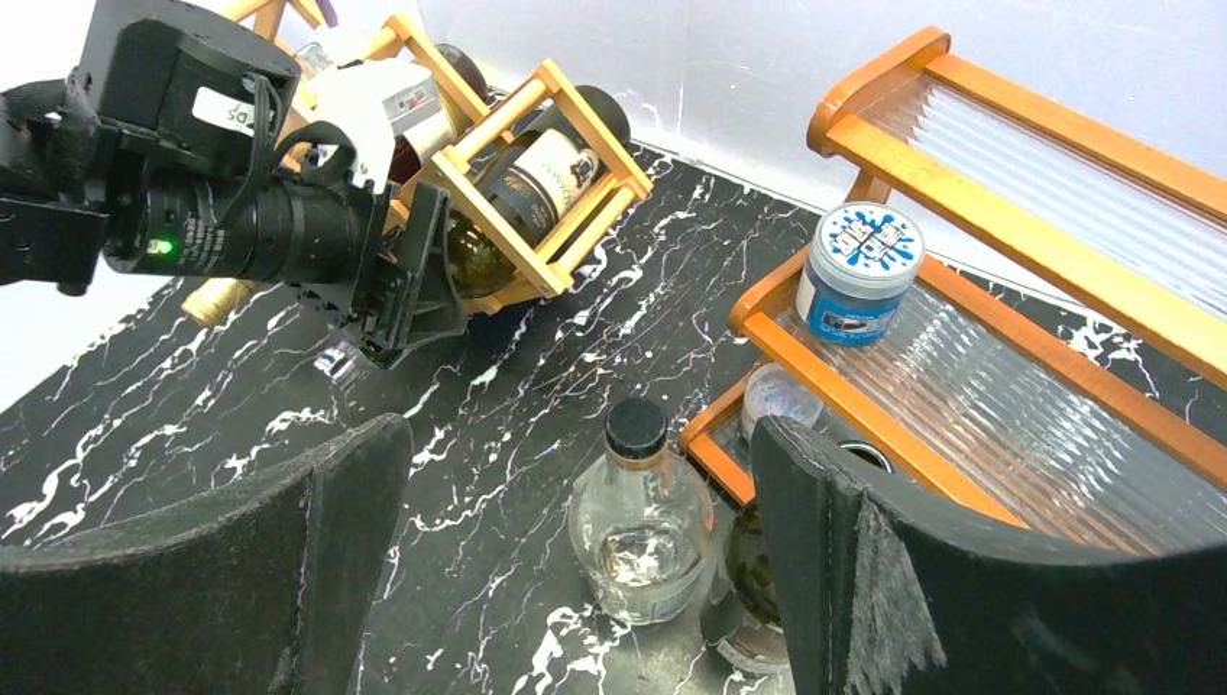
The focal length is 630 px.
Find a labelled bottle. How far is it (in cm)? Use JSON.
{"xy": [641, 513], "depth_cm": 33.1}
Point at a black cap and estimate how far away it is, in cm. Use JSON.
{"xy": [637, 423], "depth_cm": 27.9}
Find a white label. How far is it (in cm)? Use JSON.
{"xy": [219, 109], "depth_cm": 26.5}
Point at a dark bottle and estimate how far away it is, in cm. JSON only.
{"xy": [538, 174], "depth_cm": 48.0}
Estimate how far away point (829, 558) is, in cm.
10.1
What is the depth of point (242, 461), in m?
0.560
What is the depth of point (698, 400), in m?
0.573
